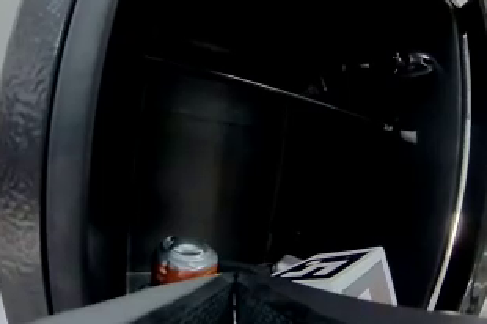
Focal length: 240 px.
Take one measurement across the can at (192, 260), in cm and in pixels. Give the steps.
Real size ≈ 5.7 cm
Edge pixels: (156, 260), (217, 260)
Size in pixels = 217 - 156 = 61 px
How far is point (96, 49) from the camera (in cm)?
7.1
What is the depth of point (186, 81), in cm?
38.4
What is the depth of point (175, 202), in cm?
39.5
